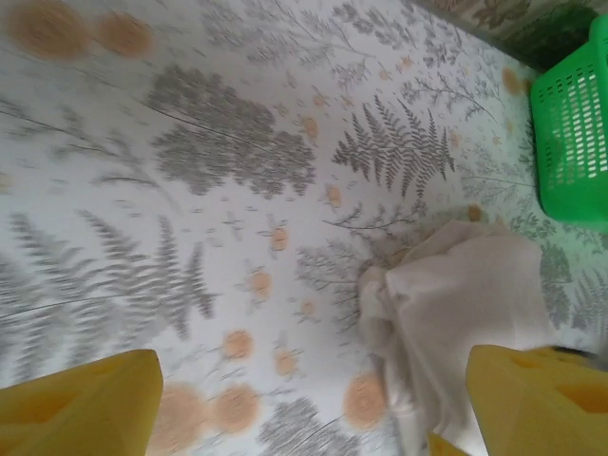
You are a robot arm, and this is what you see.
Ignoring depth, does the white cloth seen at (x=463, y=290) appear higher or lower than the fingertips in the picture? Higher.
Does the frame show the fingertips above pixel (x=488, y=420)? Yes.
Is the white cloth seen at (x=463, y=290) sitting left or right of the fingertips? Right.
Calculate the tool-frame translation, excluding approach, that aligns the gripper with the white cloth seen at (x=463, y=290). 12.3 centimeters to the right, 10.2 centimeters down.
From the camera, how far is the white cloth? ~29.6 centimeters.
